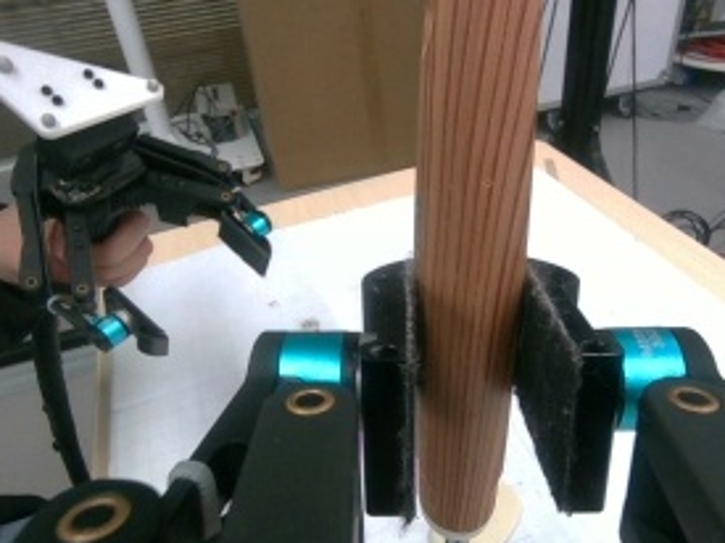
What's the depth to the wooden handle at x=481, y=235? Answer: Roughly 81 mm from the viewpoint.
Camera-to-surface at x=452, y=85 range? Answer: It's about 75 mm away.
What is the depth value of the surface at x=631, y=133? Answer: It's roughly 2229 mm from the lens.
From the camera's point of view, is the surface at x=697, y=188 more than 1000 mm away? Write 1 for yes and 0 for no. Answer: 1
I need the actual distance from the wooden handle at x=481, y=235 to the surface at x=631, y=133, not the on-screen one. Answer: They're about 2459 mm apart.
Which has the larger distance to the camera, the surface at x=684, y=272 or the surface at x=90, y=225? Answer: The surface at x=684, y=272, by depth.
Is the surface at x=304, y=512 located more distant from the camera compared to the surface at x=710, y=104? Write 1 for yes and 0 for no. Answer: 0
